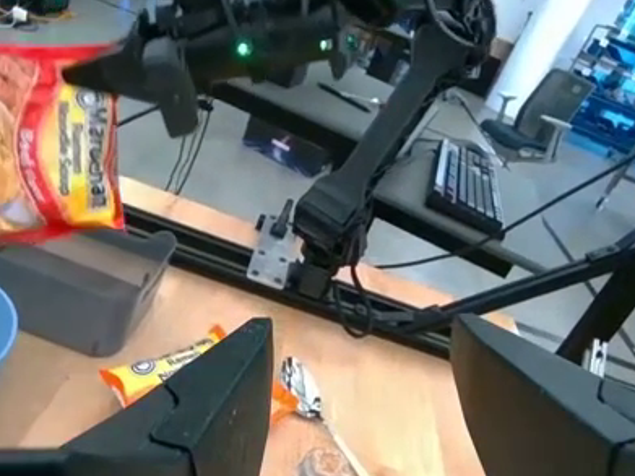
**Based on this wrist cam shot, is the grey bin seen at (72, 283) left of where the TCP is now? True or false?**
True.

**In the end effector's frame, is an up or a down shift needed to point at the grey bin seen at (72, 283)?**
Down.

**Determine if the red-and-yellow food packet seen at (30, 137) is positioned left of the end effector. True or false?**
True.

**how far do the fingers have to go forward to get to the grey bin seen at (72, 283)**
0.324 m.

